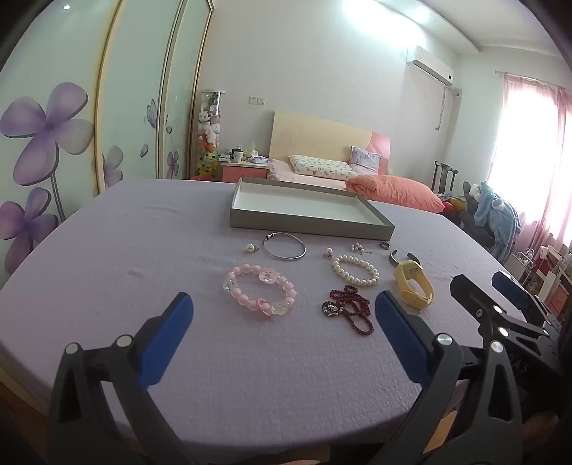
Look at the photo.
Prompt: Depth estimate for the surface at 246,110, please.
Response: 2.06 m

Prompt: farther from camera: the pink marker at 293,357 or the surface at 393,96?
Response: Not in view

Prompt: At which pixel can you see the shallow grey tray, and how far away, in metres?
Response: 307,229, 0.39 m

